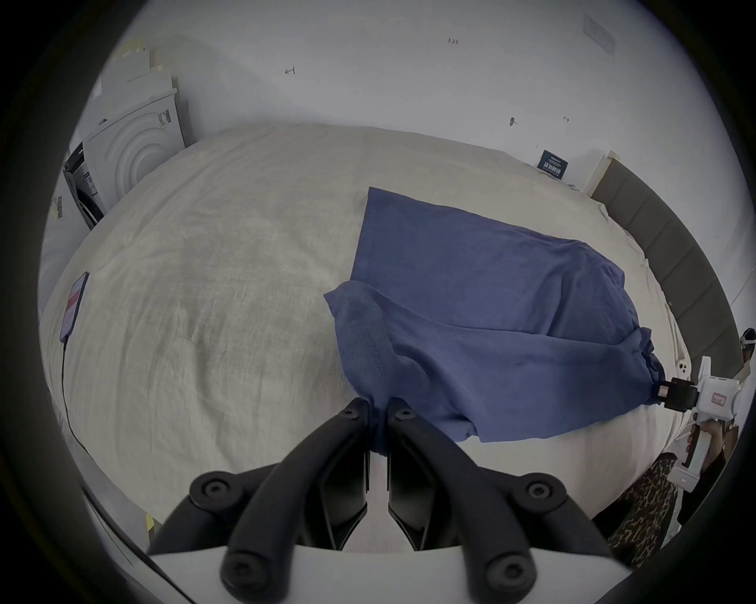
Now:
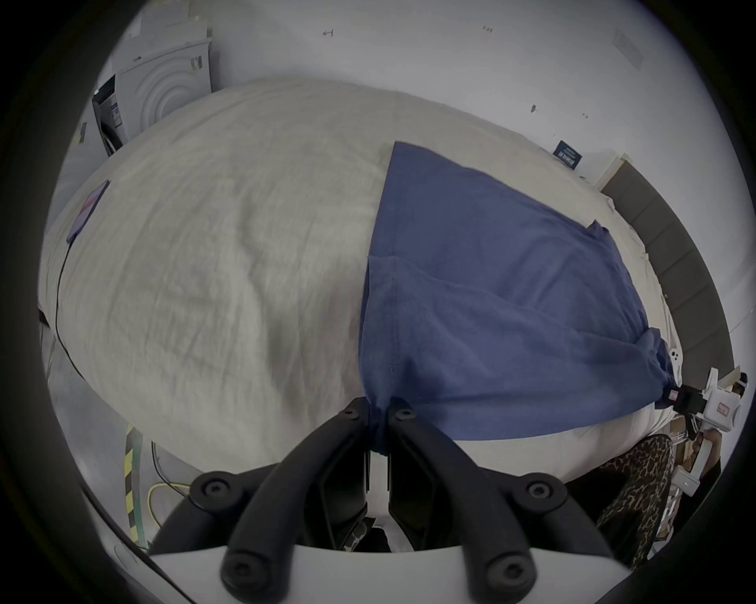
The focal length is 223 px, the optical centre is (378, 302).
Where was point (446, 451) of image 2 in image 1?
on the gripper
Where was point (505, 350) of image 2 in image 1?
hidden
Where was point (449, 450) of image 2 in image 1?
on the gripper
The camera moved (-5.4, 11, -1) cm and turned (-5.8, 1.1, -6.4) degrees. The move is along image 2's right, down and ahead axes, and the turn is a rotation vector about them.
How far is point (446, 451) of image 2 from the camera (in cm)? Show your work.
Match in image 1: it moves with the camera, so can't triangulate
Estimated depth ≈ 6.2 cm
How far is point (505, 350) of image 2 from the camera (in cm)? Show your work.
Match in image 1: hidden, so can't triangulate
Estimated depth ≈ 17.0 cm
